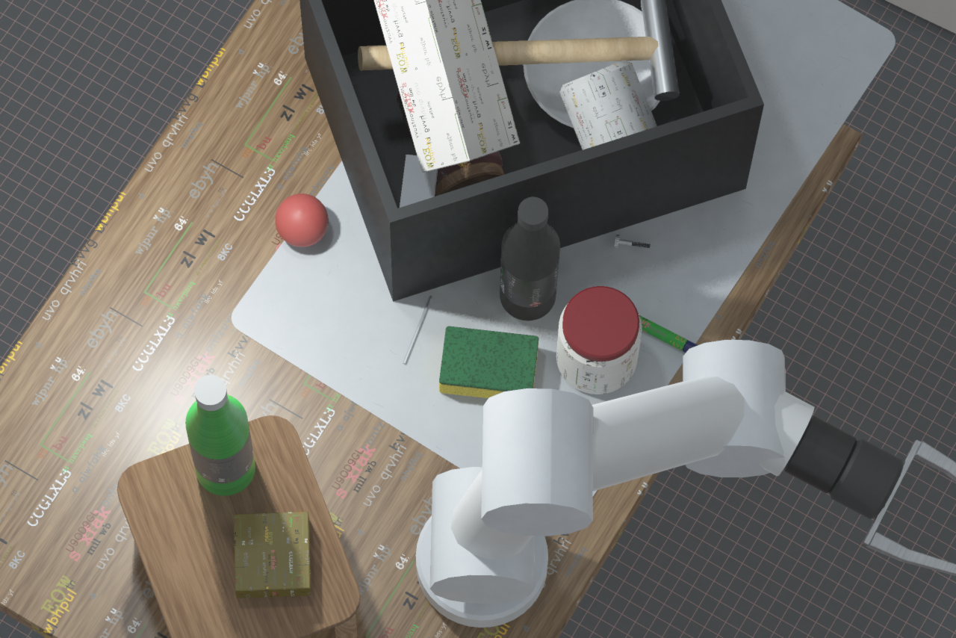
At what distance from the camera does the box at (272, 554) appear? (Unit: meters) 3.30 m
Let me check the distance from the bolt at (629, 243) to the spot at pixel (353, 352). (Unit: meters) 0.32 m
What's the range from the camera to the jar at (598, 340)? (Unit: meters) 3.43 m
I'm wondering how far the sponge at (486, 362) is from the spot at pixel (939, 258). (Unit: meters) 1.09 m
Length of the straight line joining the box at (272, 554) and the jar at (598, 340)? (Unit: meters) 0.41 m
